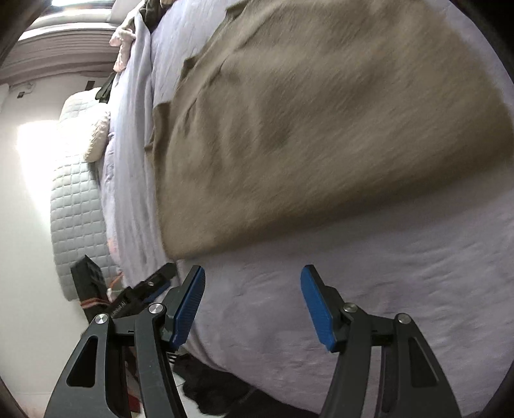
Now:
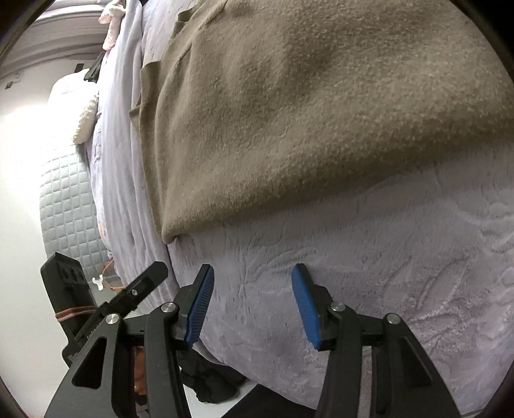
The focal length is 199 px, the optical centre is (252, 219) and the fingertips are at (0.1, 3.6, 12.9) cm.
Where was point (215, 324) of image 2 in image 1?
[216, 331]
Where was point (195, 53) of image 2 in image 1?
[198, 110]
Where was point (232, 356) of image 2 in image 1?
[229, 358]
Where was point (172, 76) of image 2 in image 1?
[180, 124]
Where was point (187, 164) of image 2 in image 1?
[192, 203]
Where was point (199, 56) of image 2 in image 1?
[202, 114]
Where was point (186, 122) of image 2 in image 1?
[193, 168]
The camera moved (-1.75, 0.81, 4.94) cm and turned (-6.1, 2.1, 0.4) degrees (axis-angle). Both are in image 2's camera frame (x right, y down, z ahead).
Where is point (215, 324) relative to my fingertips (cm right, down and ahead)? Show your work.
Same point in image 1: (216, 331)
Lens distortion: too large to triangulate
Depth by eye ≈ 21.9 cm
Right of the camera ≈ -4.6 cm
Down from the camera ≈ 12.9 cm
From the fingertips = (right, down, depth) − fingertips = (-4.6, 12.9, 21.9) − (0.1, 3.6, 12.9) = (-4.7, 9.3, 9.0) cm
Between the fingers? no
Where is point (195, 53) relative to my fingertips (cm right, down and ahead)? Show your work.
Same point in image 1: (198, 110)
Lens distortion: too large to triangulate
Depth by eye ≈ 12.8 cm
Right of the camera ≈ -5.1 cm
Down from the camera ≈ -15.1 cm
From the fingertips = (right, down, depth) − fingertips = (-5.1, -15.1, 12.8) − (0.1, 3.6, 12.9) = (-5.2, -18.7, -0.1) cm
Between the fingers? no
